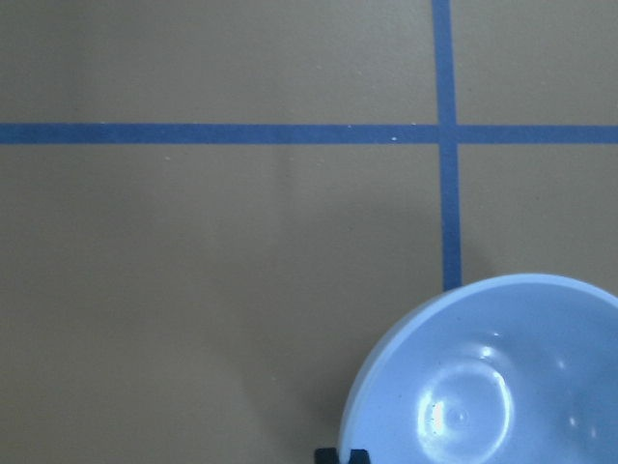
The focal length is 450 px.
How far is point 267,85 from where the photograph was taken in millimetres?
219

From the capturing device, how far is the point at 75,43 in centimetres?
21.0

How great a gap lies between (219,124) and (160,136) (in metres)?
0.028

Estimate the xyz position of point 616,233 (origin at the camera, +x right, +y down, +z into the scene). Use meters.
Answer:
(0.163, 0.000, 0.237)

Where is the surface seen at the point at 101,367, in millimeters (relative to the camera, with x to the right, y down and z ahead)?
(-96, 62, 207)

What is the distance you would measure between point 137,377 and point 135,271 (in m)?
0.049

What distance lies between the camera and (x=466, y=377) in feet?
0.668

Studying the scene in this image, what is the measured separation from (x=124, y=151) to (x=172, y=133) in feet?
0.078

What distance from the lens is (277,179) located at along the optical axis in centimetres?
21.8

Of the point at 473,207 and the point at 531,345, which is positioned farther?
the point at 473,207

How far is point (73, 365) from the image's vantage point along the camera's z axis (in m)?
0.205

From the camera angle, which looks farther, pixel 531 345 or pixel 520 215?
pixel 520 215

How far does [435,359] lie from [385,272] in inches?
1.84

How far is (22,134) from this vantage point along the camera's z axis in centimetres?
20.6

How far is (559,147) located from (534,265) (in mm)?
63

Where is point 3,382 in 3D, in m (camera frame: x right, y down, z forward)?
(-0.138, 0.067, 0.202)

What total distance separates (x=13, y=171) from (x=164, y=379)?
119 mm

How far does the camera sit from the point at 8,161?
205 mm

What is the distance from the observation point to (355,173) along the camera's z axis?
22.3 cm

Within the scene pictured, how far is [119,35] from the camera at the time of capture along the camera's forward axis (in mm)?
212
